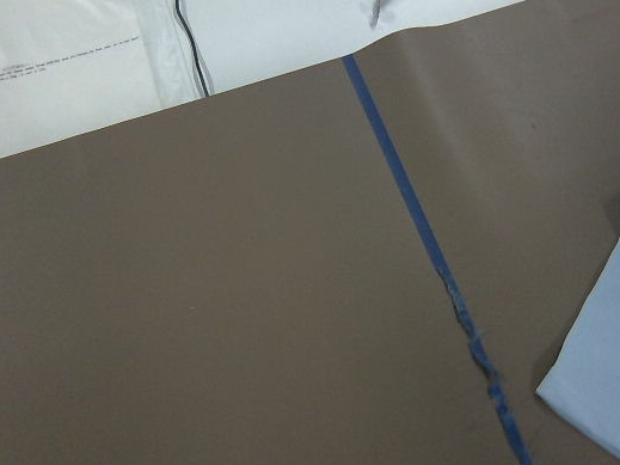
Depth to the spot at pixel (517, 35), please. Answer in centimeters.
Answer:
48.1 cm
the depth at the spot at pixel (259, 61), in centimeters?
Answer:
57.9 cm
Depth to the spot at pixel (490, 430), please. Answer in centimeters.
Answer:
37.3 cm
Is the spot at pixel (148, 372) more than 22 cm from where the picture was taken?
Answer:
yes
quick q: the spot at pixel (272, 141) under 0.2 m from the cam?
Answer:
no
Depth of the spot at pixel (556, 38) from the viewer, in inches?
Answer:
18.9 in
